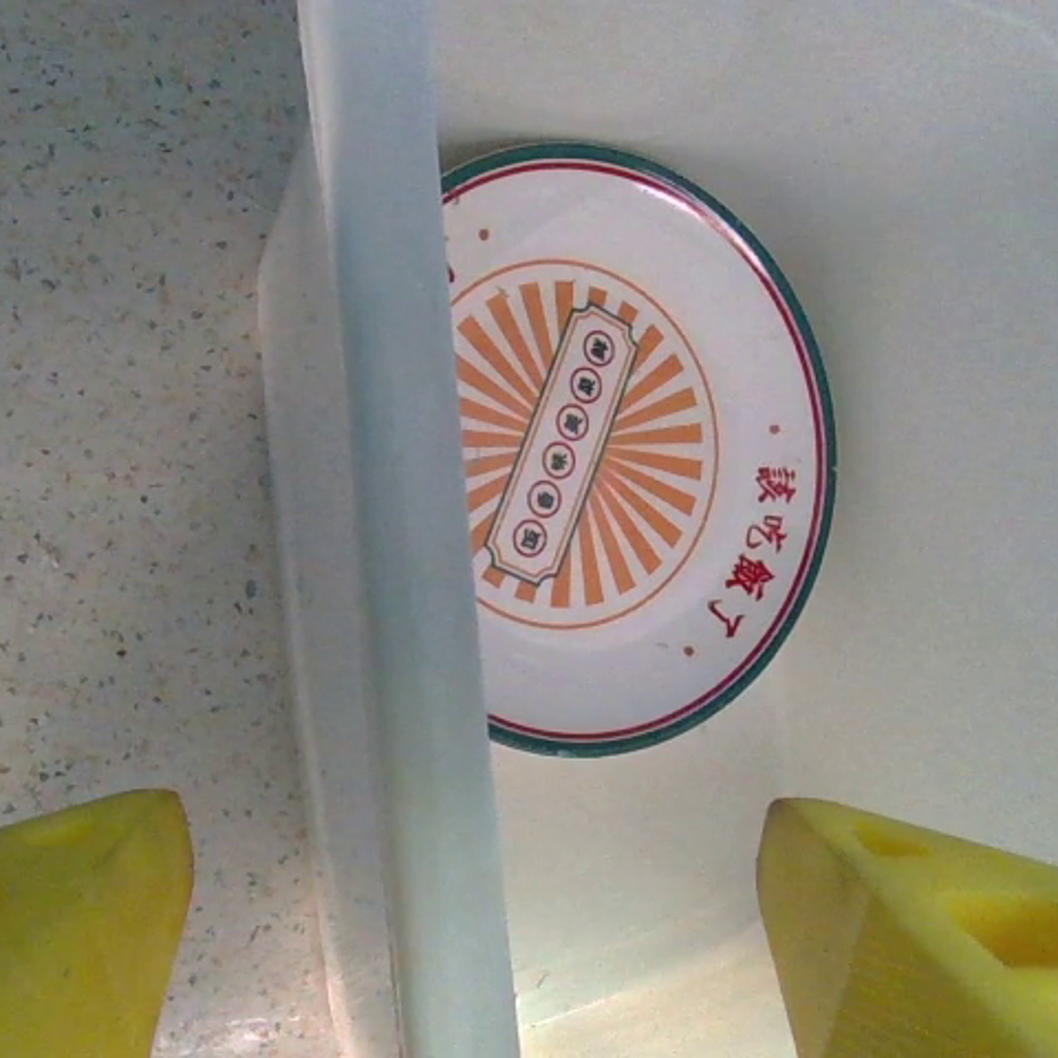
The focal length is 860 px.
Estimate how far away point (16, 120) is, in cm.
24.1
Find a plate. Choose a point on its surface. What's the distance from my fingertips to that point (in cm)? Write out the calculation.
Where the fingertips would meet: at (472, 843), depth ~ 9.3 cm
Plate: at (649, 417), depth ~ 27.1 cm
Ahead = object depth - fingertip depth = 27.1 - 9.3 = 17.8 cm
Right of the fingertips ~ 5.8 cm
Down from the fingertips ~ -6.9 cm
Straight-line distance = sqrt(ahead**2 + right**2 + down**2) = sqrt(17.8**2 + 5.8**2 + (-6.9)**2) = 20.0 cm
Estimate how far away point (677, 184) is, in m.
0.261
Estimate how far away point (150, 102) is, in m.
0.255
